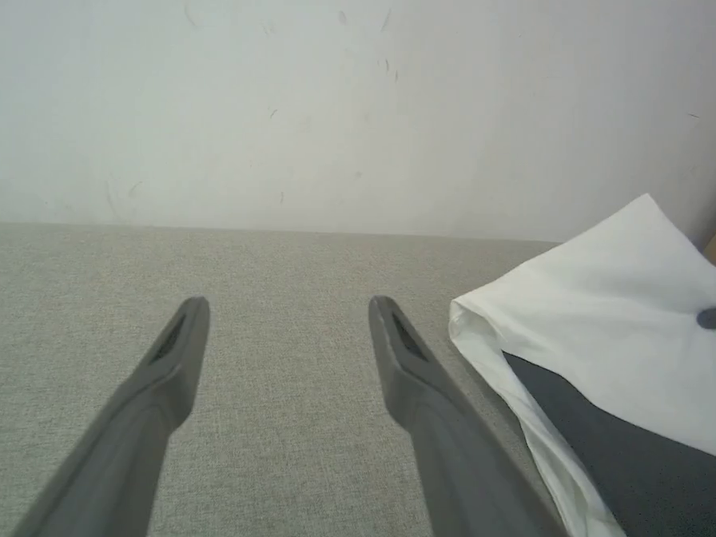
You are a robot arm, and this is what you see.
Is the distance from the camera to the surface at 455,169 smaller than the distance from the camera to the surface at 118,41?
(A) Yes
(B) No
B
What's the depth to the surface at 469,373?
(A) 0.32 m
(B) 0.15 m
A
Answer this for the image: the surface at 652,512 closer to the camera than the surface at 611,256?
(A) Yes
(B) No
A
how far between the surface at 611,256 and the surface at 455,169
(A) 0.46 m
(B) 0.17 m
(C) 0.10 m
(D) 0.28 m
A
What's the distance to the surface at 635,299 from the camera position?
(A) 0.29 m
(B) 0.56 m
A
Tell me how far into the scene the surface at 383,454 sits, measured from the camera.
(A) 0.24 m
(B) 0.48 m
A
